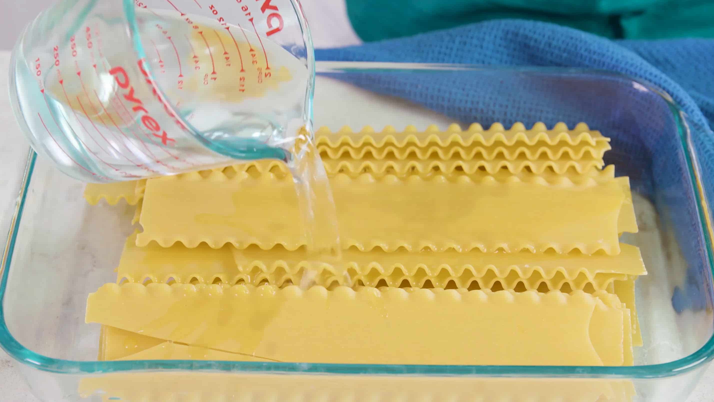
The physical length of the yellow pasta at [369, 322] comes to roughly 25.0 centimeters.
